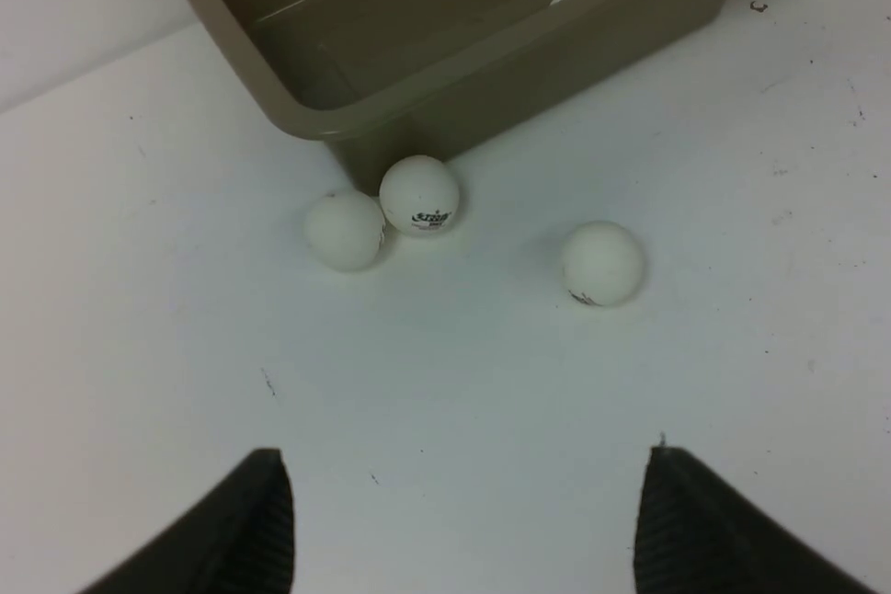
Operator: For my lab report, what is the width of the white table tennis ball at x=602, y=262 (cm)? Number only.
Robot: 3.7
